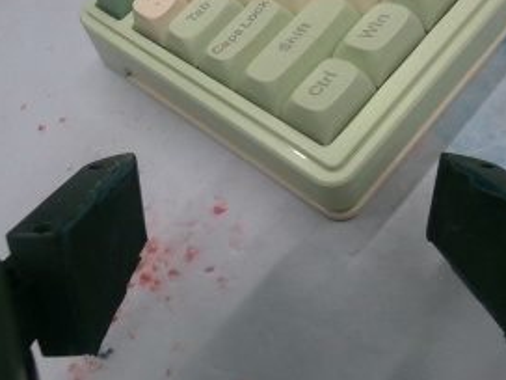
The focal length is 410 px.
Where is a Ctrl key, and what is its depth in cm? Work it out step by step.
Location: (328, 99)
Edge pixels: (300, 132), (354, 68)
Size in pixels = √((354 − 300)² + (132 − 68)²) = 84 px
True size ≈ 2.2 cm
Depth = focal length × true size ÷ size in pixels = 410 × 2.2 ÷ 84 = 10.7 cm
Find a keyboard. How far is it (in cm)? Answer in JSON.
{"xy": [317, 69], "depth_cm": 11.5}
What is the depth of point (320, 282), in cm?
11.7
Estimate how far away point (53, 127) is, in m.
0.187
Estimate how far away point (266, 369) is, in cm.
11.1
